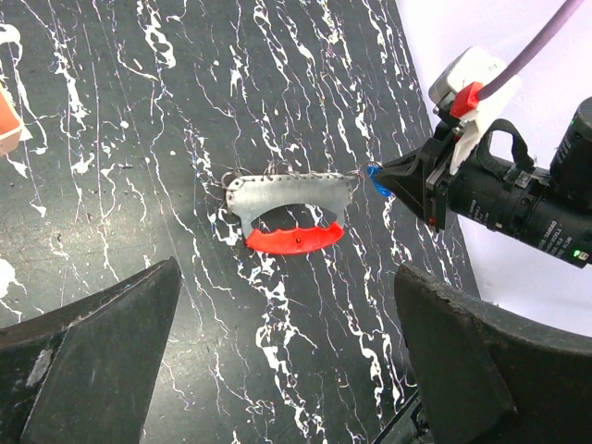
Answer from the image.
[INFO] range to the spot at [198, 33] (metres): 0.394
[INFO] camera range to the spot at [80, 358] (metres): 0.080
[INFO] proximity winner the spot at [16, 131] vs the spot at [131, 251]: spot at [16, 131]
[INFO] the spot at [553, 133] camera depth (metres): 0.627
